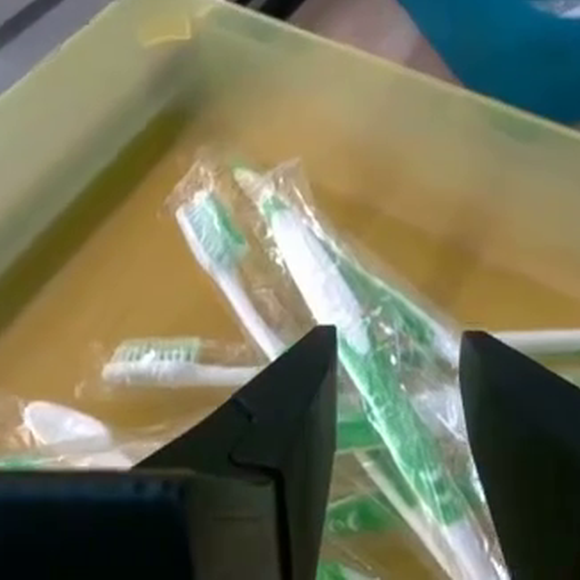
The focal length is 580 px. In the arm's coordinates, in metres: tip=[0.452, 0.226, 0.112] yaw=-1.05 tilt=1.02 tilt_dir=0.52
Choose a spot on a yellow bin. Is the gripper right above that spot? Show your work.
Yellow bin: pixel (11, 265)
Spot straight below the gripper: (387, 471)
Offset right in the image ≈ -0.129 m
Offset up in the image ≈ 0.073 m
Image right, in the arm's axes = (cos(yaw), sin(yaw)) = (cos(-1.05), sin(-1.05)) = (0.498, -0.867)
Image up, in the arm's axes = (-sin(yaw), cos(yaw)) = (0.867, 0.498)
Move = offset right × image right + offset up × image up = -0.129 × (0.498, -0.867) + 0.073 × (0.867, 0.498) = (-0.001, 0.148) m
Goal = tip + move = (0.452, 0.226) + (-0.001, 0.148) = (0.451, 0.374) m
Length of the move = √((-0.001)² + 0.148²) = 0.148 m
Lined up (within 0.02 m)? 0.148 ≥ 0.02, so no
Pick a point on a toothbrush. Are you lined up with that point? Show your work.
Toothbrush: pixel (335, 306)
Spot straight below the gripper: (387, 471)
Offset right in the image ≈ -0.014 m
Offset up in the image ≈ 0.046 m
Image right, in the arm's axes = (cos(yaw), sin(yaw)) = (cos(-1.05), sin(-1.05)) = (0.498, -0.867)
Image up, in the arm's axes = (-sin(yaw), cos(yaw)) = (0.867, 0.498)
Move = offset right × image right + offset up × image up = -0.014 × (0.498, -0.867) + 0.046 × (0.867, 0.498) = (0.033, 0.035) m
Goal = tip + move = (0.452, 0.226) + (0.033, 0.035) = (0.485, 0.261) m
Length of the move = √(0.033² + 0.035²) = 0.048 m
Lined up (within 0.02 m)? 0.048 ≥ 0.02, so no
